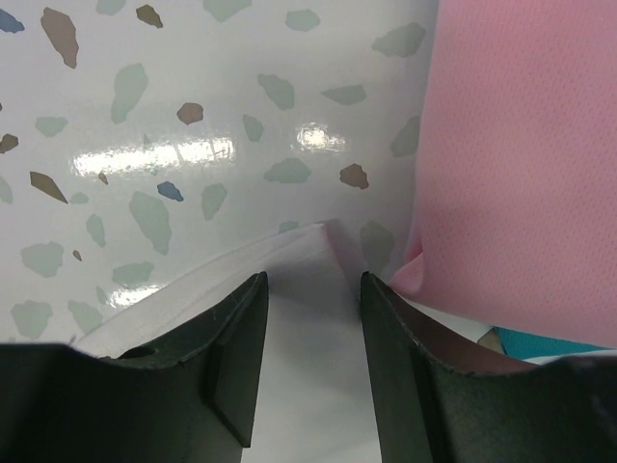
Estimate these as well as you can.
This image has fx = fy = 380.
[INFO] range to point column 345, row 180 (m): 0.14
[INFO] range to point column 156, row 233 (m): 0.16
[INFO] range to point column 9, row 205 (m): 0.16
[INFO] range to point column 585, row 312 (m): 0.11
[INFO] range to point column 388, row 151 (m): 0.14
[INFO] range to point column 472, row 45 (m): 0.09
